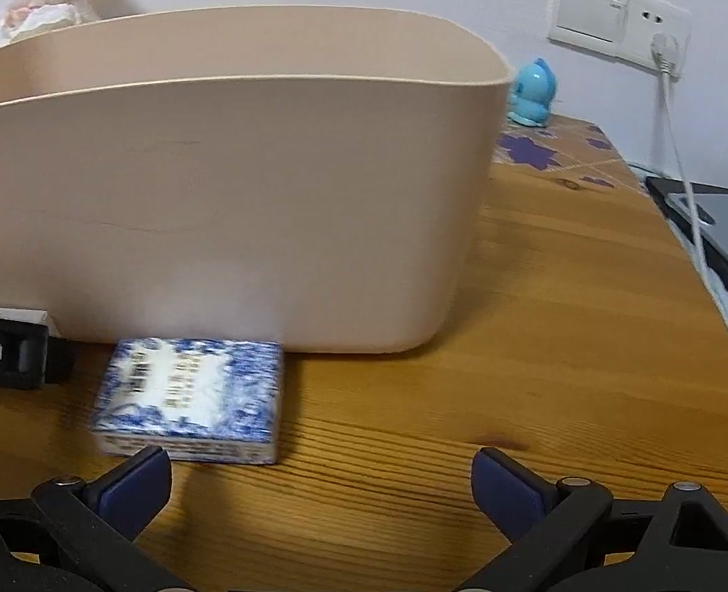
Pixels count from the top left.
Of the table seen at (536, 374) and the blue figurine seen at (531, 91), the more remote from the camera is the blue figurine.
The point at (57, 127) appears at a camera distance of 123 mm.
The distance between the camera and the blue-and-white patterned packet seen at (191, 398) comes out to 163 mm.
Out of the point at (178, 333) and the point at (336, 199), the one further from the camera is the point at (178, 333).
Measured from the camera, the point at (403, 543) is 147 mm away.
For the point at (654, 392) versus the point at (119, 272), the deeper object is the point at (654, 392).
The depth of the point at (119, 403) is 158 mm.
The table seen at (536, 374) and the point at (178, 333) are 149 mm apart.
